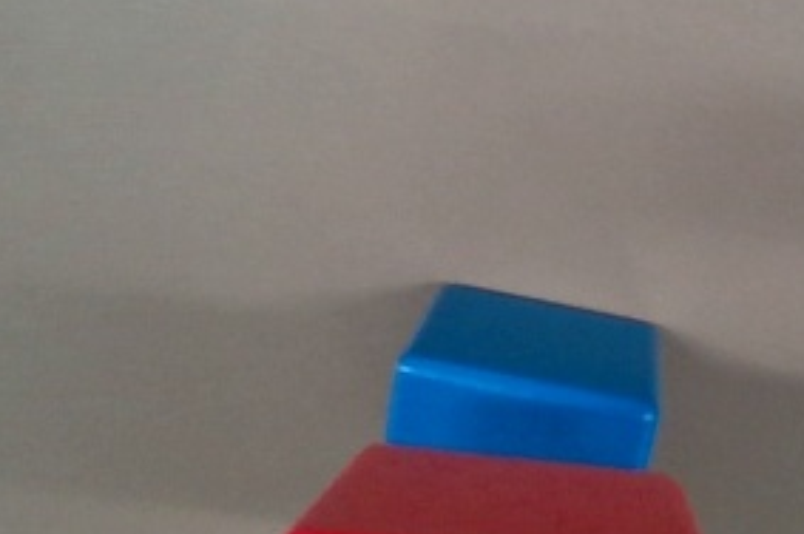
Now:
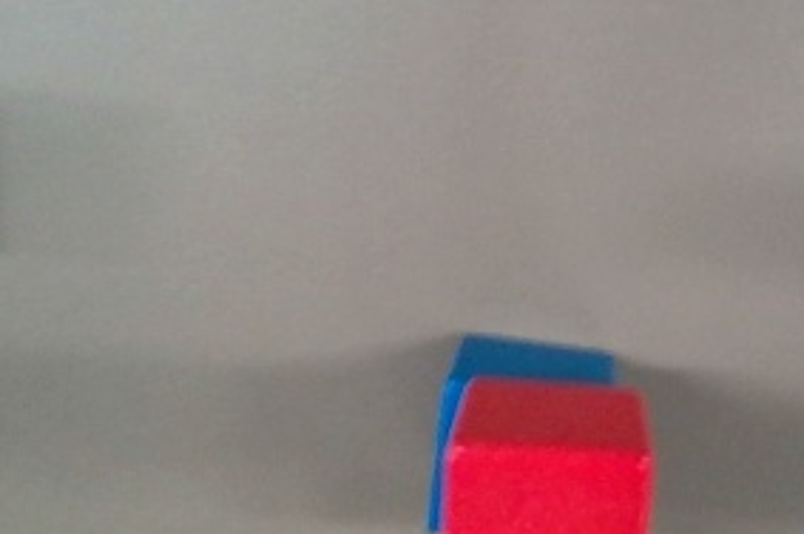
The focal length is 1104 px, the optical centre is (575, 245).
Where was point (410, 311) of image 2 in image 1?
[368, 244]
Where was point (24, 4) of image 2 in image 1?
out of view
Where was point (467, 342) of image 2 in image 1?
[447, 295]
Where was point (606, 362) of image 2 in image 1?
[640, 336]
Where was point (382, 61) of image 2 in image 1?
out of view
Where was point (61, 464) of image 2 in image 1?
out of view
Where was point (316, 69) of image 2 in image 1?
out of view
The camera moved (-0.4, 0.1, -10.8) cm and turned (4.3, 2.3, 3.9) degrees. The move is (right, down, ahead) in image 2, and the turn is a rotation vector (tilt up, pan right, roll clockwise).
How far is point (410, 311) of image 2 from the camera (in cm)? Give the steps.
Match in image 1: (368, 244)
Lens distortion: small
Corrected for the turn = (368, 244) rotated by (-4.3, -2.3, -3.9) degrees = (324, 343)
Parallax in x = 324 - 410 = -86 px
Pixels from centre = 324 - 575 = -251 px
Depth = (focal length * move right - pixels from centre * move ahead) / parallax = (1104 * (-0.4) - (-251) * (-10.8)) / (-86) = (-441.6 - 2710.8) / (-86) = -3152.4 / (-86) = 36.7 cm
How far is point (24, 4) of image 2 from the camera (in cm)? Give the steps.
Match in image 1: out of view, so can't triangulate
Depth ~ 33.8 cm
